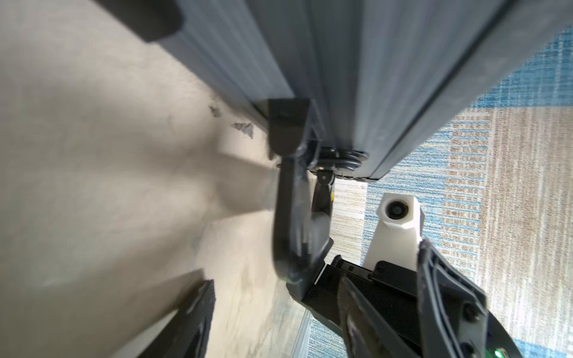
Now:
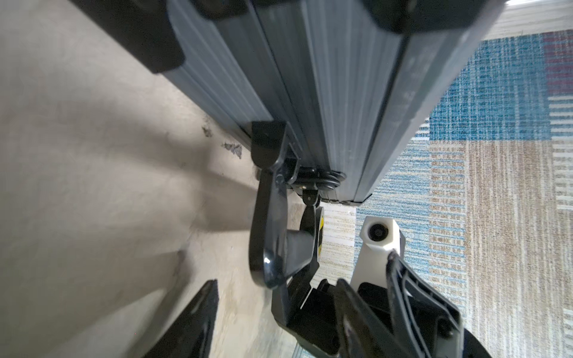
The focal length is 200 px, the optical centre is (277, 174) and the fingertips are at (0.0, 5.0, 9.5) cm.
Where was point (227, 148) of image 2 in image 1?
[238, 128]
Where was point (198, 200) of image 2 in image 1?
[209, 188]
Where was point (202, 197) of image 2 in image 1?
[214, 185]
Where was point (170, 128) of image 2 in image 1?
[172, 111]
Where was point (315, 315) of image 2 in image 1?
[329, 291]
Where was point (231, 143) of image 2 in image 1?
[242, 122]
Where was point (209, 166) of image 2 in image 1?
[219, 149]
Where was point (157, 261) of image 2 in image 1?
[170, 258]
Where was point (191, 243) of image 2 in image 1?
[205, 234]
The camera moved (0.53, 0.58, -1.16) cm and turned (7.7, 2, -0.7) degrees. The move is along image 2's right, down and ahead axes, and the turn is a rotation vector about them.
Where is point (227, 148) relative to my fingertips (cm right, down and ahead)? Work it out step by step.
In image 1: (238, 128)
Lens distortion: small
Corrected for the turn = (238, 128) rotated by (-7.7, -2, 0.7) degrees = (232, 155)
Shift in y = 155 − 148 = 7 px, too small to triangulate
Depth by eye ≈ 12.3 cm
Right of the camera = (x − centre x) × depth / focal length = (227 − 277) × 12.3 / 200 = -3.1 cm
Down from the camera = (y − centre y) × depth / focal length = (148 − 174) × 12.3 / 200 = -1.6 cm
From the fingertips = (right, down, depth) − fingertips = (-3.1, -1.6, 12.3) − (0.0, 5.0, 9.5) = (-3.1, -6.6, 2.8) cm
Would closing now pinch that exact spot? no
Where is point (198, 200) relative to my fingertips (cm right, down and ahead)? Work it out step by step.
In image 1: (209, 188)
Lens distortion: small
Corrected for the turn = (209, 188) rotated by (-7.7, -2, 0.7) degrees = (199, 215)
Shift in y = 215 − 200 = 15 px
Pixels from centre = 215 − 174 = 41 px
Depth = (focal length × move down − pixels from centre × move ahead) / shift = (200 × 0.58 − 41 × (-1.16)) / 15 = (116 − (-47.56)) / 15 = 163.56 / 15 = 10.9 cm
Right of the camera = (x − centre x) × depth / focal length = (198 − 277) × 10.9 / 200 = -4.3 cm
Down from the camera = (y − centre y) × depth / focal length = (200 − 174) × 10.9 / 200 = 1.4 cm
From the fingertips = (right, down, depth) − fingertips = (-4.3, 1.4, 10.9) − (0.0, 5.0, 9.5) = (-4.3, -3.6, 1.4) cm
Would closing now pinch that exact spot? no
